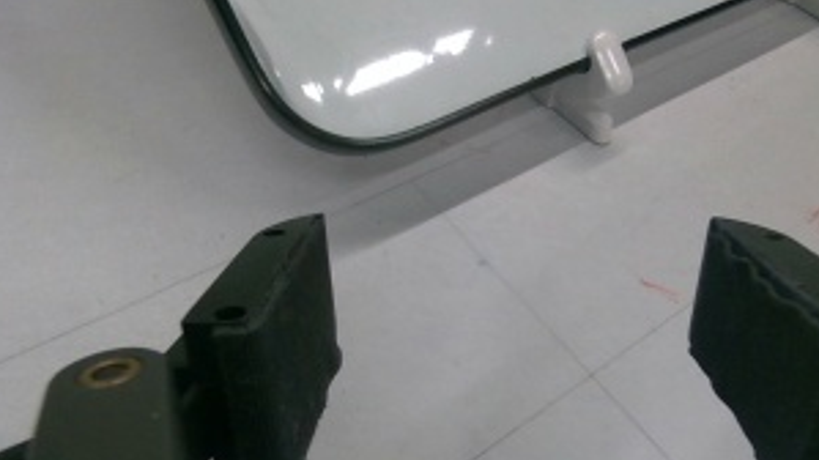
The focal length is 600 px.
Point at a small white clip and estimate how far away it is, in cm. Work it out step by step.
Location: (579, 97)
Opposite edges: (569, 120), (623, 47)
Size in the image = √((623 − 569)² + (120 − 47)²) = 91 px
Real size ≈ 3.3 cm
Depth = focal length × real size / size in the image = 600 × 3.3 / 91 = 21.8 cm
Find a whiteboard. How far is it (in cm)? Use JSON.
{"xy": [376, 61], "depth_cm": 17.1}
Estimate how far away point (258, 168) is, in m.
0.207
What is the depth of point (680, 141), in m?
0.238
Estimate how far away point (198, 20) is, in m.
0.250
